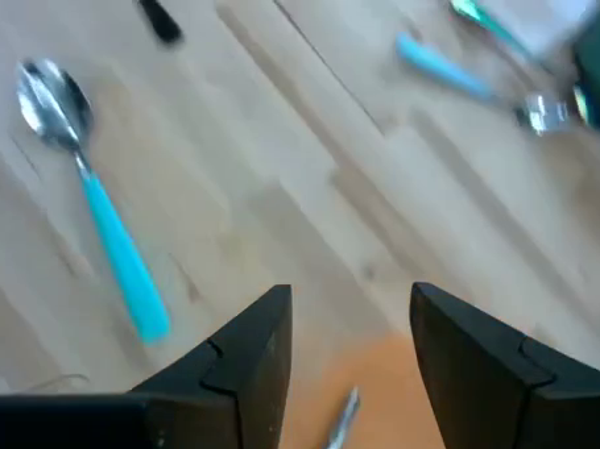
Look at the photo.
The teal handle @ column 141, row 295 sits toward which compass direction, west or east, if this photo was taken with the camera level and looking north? west
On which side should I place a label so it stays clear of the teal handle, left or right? right
